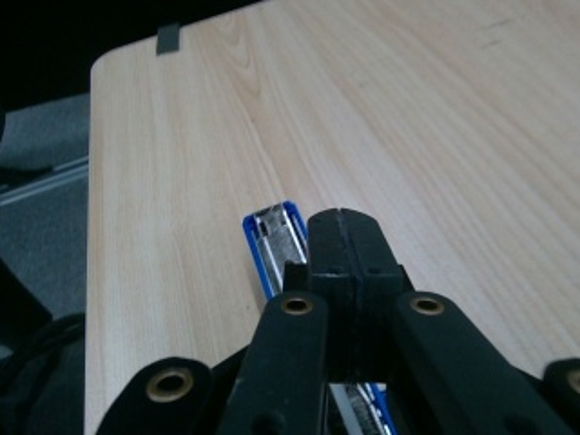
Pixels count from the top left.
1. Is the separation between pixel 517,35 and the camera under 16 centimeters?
no
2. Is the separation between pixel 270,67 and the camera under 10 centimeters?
no
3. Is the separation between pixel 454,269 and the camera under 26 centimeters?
yes
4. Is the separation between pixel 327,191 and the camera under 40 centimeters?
yes
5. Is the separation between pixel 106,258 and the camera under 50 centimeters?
yes
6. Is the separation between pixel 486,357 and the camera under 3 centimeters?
no
